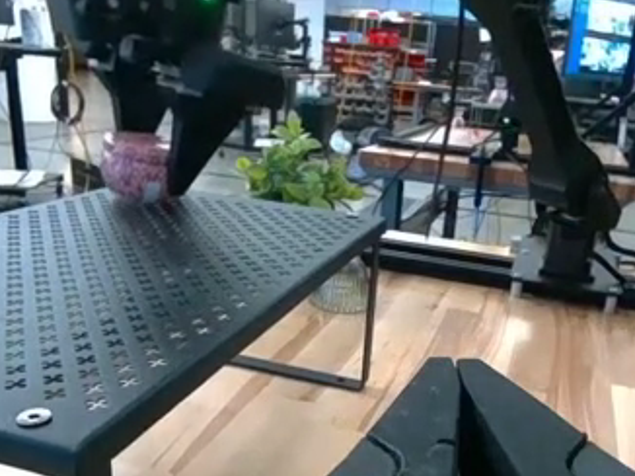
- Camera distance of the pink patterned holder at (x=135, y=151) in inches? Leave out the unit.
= 16.9
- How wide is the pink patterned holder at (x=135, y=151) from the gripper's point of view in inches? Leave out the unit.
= 1.7
